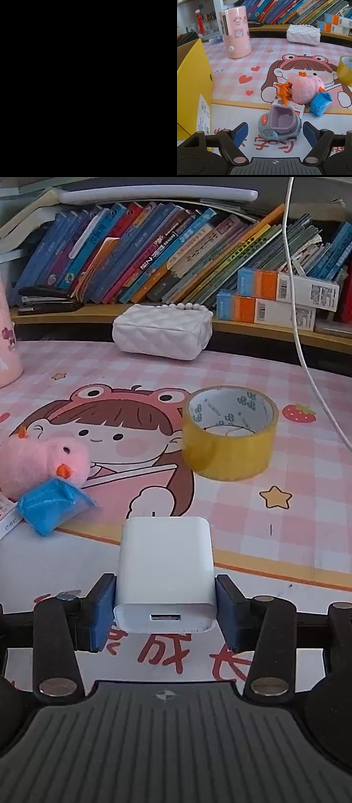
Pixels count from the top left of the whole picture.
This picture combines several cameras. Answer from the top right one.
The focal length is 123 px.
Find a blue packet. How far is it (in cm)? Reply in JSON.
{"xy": [320, 103], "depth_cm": 18.8}
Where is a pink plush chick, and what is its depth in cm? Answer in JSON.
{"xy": [304, 88], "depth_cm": 19.4}
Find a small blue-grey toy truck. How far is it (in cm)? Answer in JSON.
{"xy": [279, 126], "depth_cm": 15.3}
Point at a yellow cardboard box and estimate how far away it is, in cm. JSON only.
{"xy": [192, 86], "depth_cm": 15.6}
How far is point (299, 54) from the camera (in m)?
0.36
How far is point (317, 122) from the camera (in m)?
0.20
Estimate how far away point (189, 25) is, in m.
0.59
